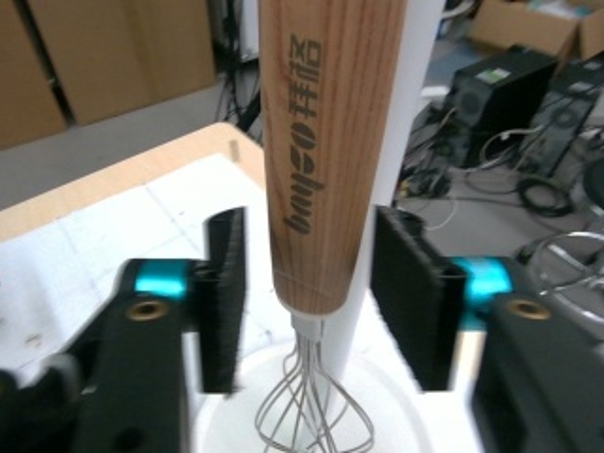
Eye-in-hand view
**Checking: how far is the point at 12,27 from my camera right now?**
1469mm

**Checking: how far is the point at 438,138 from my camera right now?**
1767mm

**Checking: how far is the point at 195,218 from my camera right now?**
553mm

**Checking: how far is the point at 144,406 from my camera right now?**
50mm

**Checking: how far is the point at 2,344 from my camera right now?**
411mm

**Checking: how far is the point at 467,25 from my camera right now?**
2822mm

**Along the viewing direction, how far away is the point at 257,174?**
646mm

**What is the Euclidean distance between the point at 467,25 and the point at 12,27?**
2649mm

